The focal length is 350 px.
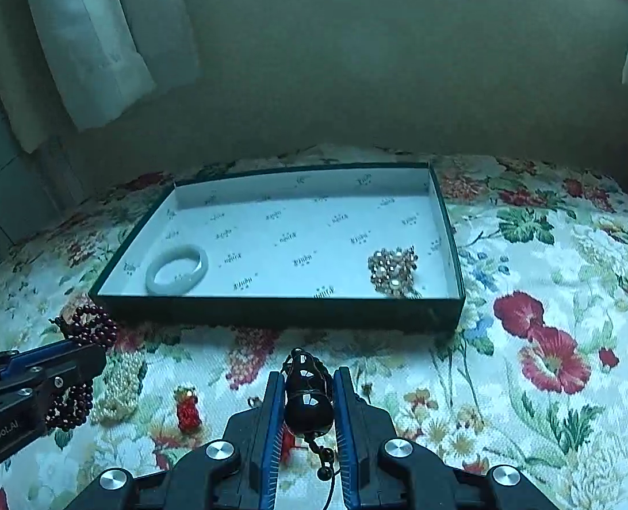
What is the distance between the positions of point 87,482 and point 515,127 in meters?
0.74

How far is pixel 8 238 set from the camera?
0.58m

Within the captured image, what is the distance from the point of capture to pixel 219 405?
8.87 inches

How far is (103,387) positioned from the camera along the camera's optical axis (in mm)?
246

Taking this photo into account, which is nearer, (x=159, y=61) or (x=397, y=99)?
(x=159, y=61)

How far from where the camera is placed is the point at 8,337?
12.32 inches

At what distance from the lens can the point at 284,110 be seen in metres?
0.58

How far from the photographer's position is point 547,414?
0.588 ft

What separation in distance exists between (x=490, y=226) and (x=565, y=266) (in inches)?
3.58

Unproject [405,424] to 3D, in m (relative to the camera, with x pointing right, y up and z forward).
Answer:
(0.058, -0.105, 0.197)

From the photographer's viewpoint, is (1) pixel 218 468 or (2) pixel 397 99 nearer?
(1) pixel 218 468

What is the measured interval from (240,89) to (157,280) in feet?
1.28

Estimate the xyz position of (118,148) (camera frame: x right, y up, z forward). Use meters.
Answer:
(-0.419, 0.243, 0.655)

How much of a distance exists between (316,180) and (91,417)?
34.4 centimetres

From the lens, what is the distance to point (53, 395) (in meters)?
0.12

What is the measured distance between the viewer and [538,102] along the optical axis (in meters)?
0.48

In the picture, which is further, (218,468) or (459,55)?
(459,55)

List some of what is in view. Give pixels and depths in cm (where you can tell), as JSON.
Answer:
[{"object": "tray", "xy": [283, 309], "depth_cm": 25.5}, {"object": "pearl strand", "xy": [122, 382]}, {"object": "red knot charm", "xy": [188, 410], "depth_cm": 21.2}, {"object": "black gourd pendant", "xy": [309, 405], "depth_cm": 10.5}]
